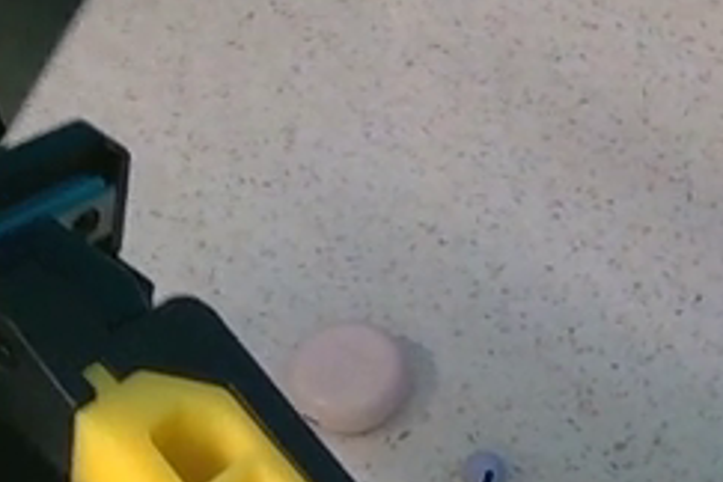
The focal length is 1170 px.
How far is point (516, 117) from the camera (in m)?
0.586
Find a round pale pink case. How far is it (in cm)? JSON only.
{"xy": [349, 370], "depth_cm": 46.7}
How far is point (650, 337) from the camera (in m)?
0.492
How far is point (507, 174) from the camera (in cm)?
56.1
